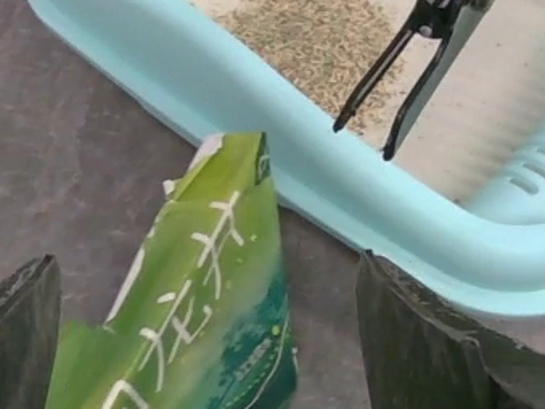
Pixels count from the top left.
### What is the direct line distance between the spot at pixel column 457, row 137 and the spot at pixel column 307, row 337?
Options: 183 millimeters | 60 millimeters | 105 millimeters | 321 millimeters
183 millimeters

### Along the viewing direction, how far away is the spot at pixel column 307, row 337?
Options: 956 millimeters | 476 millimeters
476 millimeters

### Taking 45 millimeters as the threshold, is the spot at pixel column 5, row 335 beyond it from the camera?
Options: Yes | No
Yes

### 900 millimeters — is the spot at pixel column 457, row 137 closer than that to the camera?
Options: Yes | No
Yes

